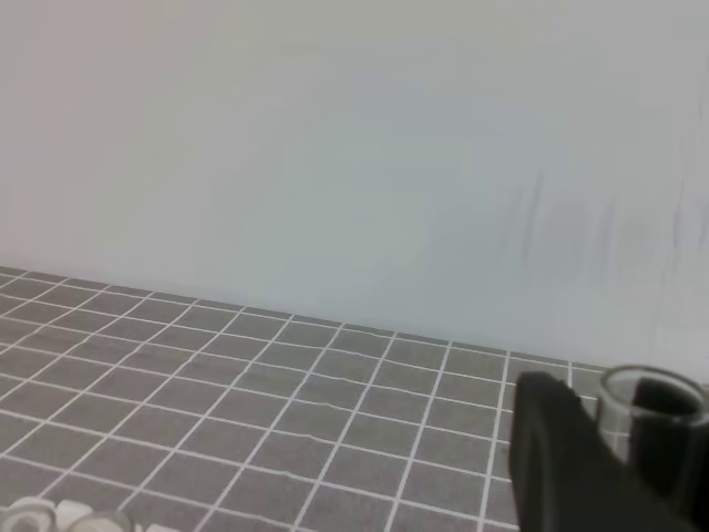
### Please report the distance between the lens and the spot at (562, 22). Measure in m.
0.453 m

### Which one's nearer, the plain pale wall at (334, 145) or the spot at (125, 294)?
the plain pale wall at (334, 145)

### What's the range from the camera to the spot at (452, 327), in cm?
57.3 cm

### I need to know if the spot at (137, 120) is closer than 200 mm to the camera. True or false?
false

